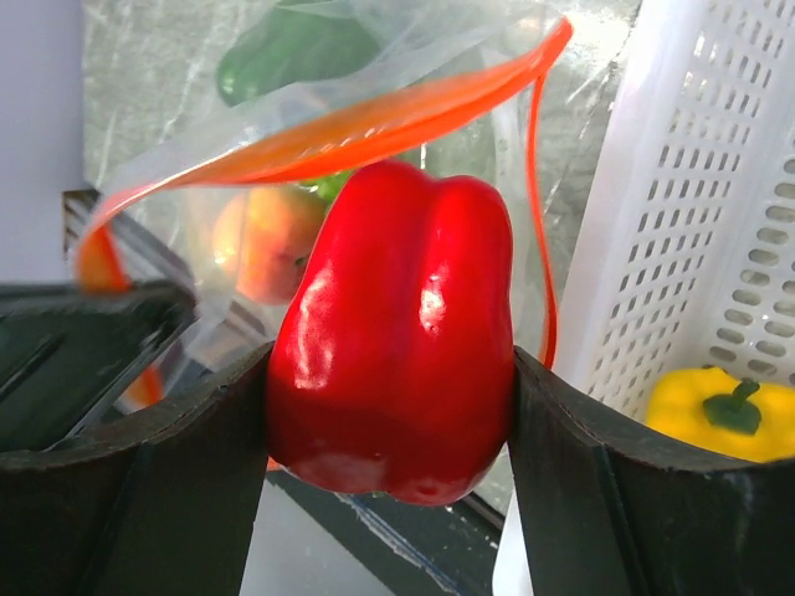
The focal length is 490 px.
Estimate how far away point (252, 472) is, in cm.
11.8
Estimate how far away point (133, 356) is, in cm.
15.0
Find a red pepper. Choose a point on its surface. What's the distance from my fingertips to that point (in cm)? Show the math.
Where the fingertips would meet: pixel (389, 356), depth ~ 14.9 cm
Red pepper: pixel (390, 369), depth ~ 11.1 cm
Ahead = object depth - fingertip depth = 11.1 - 14.9 = -3.8 cm
Right of the fingertips ~ 0.2 cm
Down from the fingertips ~ -0.2 cm
Total distance = sqrt(ahead**2 + right**2 + down**2) = sqrt((-3.8)**2 + 0.2**2 + (-0.2)**2) = 3.8 cm
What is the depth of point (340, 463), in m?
0.11
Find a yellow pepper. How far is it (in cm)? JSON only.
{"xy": [704, 409], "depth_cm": 19.7}
